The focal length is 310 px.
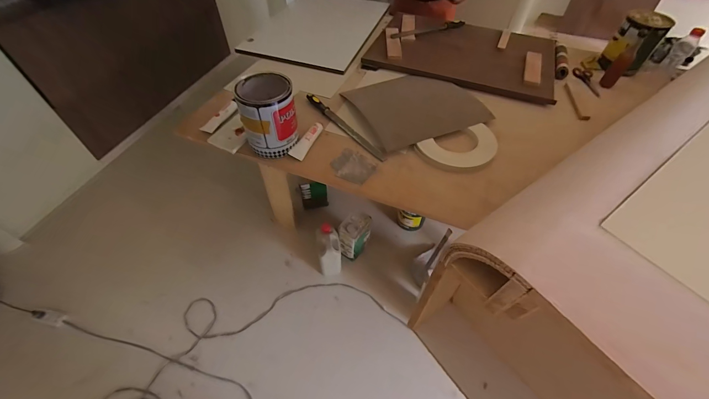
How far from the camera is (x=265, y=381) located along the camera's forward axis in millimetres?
1272

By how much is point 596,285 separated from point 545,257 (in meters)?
0.053

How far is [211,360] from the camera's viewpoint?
4.239 ft

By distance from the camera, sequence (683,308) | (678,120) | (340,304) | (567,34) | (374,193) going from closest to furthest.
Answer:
(683,308), (678,120), (374,193), (340,304), (567,34)

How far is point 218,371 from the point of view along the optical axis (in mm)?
1270

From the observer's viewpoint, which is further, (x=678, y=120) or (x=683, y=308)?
(x=678, y=120)

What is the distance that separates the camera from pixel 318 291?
1471 mm

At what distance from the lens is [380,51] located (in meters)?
1.310

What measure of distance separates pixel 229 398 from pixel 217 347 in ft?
0.666

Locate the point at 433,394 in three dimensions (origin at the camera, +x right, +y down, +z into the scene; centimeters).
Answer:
(31.3, 77.6, 122.4)

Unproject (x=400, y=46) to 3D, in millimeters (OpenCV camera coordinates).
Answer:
(196, -659, 1323)

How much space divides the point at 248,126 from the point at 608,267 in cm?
86.2

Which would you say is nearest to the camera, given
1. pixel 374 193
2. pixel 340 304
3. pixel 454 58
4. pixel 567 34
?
pixel 374 193

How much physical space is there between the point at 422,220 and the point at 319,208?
0.570 meters

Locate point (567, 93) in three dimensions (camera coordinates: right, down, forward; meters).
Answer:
(0.822, -0.408, 1.189)

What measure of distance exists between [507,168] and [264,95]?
0.783 m

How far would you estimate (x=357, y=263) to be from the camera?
156.3cm

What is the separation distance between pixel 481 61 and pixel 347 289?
117.6cm

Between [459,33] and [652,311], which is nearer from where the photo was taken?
[652,311]

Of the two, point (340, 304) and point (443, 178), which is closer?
point (443, 178)

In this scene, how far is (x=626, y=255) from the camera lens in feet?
1.101

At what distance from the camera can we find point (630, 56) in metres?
1.135

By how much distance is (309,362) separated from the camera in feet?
4.383
